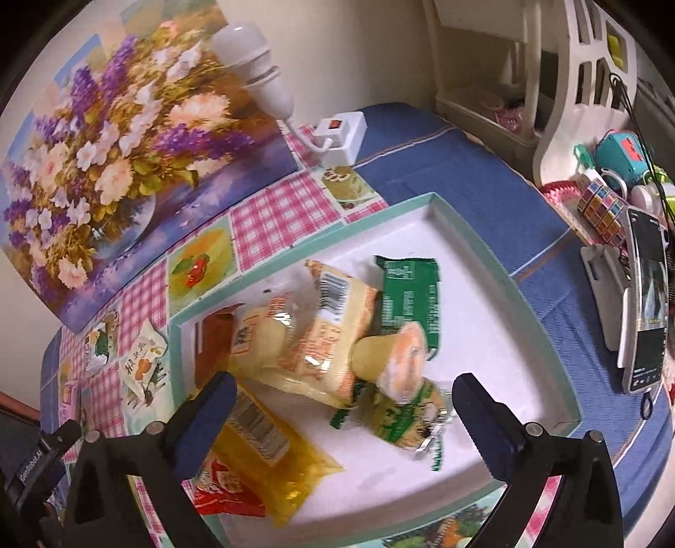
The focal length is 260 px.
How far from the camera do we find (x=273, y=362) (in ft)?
0.499

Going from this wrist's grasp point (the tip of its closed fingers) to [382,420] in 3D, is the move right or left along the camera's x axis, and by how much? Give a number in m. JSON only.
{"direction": "right", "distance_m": 0.025}

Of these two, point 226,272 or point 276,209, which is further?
point 276,209

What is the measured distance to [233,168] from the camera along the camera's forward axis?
0.984 ft

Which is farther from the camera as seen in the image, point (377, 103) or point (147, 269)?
point (377, 103)

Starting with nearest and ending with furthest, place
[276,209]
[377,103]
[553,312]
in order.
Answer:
[553,312], [276,209], [377,103]

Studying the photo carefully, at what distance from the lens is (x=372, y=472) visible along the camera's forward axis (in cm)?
15.4

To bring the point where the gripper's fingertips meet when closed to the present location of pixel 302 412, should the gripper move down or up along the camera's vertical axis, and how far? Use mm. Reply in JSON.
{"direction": "down", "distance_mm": 54}

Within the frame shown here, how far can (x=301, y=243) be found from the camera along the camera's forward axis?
264 mm

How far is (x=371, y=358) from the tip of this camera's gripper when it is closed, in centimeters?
2.1

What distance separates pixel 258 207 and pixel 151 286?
202mm

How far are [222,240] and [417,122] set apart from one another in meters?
0.344

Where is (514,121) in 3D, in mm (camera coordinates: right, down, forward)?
(341, -345, 335)

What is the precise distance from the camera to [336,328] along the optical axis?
0.157m

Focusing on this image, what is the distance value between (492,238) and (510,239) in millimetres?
20

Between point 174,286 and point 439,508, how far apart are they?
14.71 inches

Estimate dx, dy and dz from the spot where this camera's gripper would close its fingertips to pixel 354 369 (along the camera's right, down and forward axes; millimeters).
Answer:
(7, 8, 25)

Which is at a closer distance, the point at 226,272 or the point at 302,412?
the point at 302,412

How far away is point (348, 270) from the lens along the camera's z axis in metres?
0.235

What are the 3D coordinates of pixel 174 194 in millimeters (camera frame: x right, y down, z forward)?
(-236, -144, 288)

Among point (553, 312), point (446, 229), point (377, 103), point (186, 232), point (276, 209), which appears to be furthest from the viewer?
point (377, 103)

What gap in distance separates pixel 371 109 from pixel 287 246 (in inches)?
13.22

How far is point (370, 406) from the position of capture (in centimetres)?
16.3

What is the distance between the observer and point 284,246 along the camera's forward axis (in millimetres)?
268

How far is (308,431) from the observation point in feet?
0.585

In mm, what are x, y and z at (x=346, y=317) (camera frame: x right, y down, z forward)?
(3, 13, 163)

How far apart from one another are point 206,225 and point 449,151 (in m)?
0.354
